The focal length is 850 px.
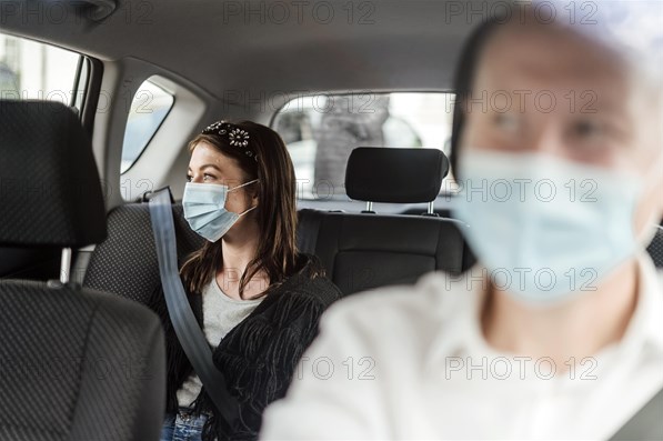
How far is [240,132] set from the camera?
5.96ft

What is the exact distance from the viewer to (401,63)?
2.43 metres

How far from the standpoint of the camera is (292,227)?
6.07ft

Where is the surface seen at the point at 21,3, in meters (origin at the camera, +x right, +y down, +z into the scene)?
(-0.67, -0.47, 1.83)

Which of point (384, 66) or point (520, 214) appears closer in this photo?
point (520, 214)

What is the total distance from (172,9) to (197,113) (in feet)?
1.90

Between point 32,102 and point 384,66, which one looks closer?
point 32,102

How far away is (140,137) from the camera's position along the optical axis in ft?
8.43

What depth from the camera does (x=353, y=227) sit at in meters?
2.01

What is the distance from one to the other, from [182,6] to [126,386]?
1099 mm

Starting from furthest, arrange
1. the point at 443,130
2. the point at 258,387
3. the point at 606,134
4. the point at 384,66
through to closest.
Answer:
the point at 384,66 → the point at 258,387 → the point at 443,130 → the point at 606,134

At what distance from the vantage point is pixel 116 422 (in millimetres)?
1251

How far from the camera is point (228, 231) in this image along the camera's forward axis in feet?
5.93

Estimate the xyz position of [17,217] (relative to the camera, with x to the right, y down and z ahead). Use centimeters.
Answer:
(-48, -1, 130)

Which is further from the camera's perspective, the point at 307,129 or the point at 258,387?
the point at 307,129

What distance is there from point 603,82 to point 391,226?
1.32m

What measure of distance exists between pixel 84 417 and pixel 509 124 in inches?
33.4

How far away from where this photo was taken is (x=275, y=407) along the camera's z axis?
935 mm

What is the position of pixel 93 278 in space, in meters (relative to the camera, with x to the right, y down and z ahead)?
(-0.51, 0.12, 1.82)

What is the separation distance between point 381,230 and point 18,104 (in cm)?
96

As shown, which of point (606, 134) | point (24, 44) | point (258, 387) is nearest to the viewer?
point (606, 134)

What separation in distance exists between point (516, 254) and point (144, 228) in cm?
136

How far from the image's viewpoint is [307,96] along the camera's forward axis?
9.06 feet
